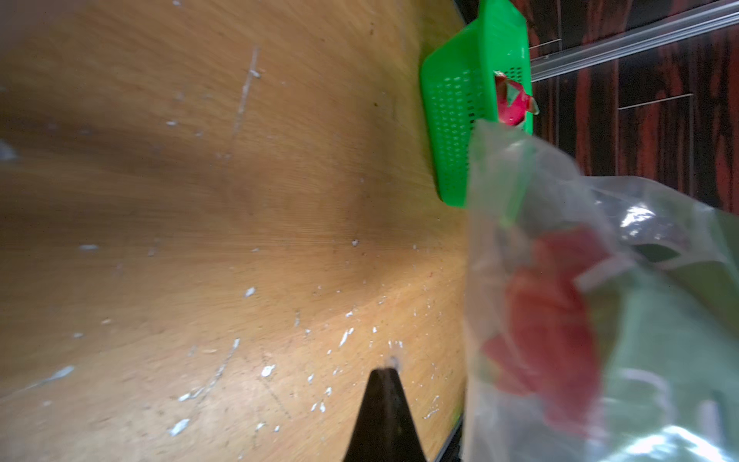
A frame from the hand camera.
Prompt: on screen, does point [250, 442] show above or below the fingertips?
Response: below

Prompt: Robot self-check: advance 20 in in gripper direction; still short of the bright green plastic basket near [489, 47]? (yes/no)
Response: no

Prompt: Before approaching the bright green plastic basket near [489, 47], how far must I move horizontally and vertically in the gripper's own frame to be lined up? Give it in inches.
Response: 4.4 to the right / 5.0 up

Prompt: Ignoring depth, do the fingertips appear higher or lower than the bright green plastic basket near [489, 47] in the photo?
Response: lower

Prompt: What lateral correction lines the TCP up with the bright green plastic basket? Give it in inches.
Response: 4.4 to the right

